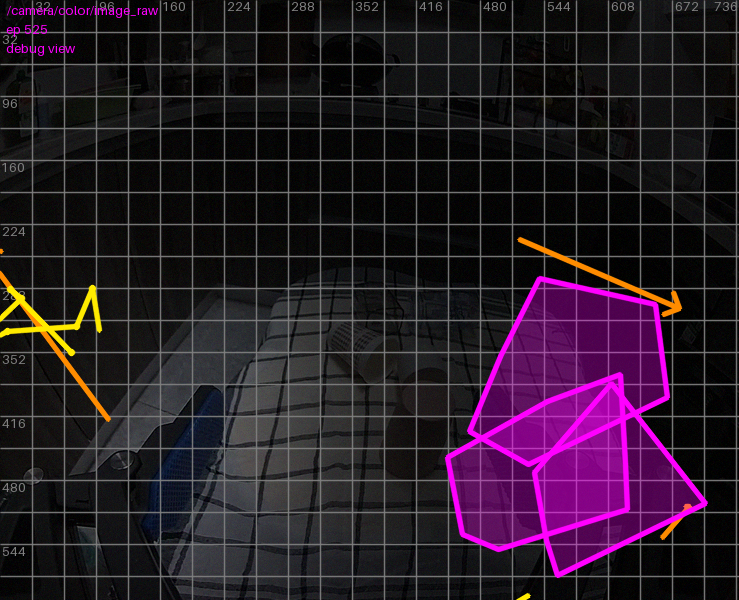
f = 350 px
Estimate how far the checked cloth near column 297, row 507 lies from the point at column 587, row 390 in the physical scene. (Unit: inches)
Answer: 19.8 inches
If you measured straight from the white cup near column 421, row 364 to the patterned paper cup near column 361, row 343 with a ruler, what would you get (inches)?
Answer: 3.5 inches
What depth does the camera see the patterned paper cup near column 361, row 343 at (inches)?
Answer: 19.1 inches
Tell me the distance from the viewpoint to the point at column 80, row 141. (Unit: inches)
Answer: 19.8 inches
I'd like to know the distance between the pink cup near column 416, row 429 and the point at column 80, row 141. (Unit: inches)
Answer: 32.5 inches
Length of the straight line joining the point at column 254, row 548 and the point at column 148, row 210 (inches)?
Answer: 35.9 inches
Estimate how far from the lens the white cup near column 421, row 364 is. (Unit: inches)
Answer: 18.0 inches
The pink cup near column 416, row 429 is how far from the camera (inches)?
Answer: 13.2 inches
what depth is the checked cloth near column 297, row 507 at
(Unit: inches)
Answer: 12.9 inches
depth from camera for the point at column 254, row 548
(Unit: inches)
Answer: 10.6 inches
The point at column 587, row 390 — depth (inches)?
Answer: 20.5 inches
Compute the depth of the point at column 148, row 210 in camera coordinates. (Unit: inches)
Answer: 32.7 inches
